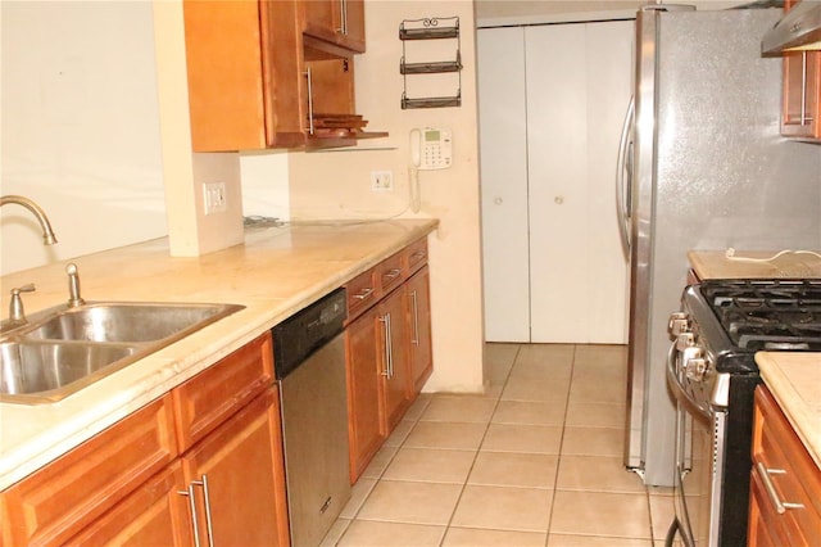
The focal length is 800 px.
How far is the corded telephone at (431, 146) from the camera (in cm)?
378.9
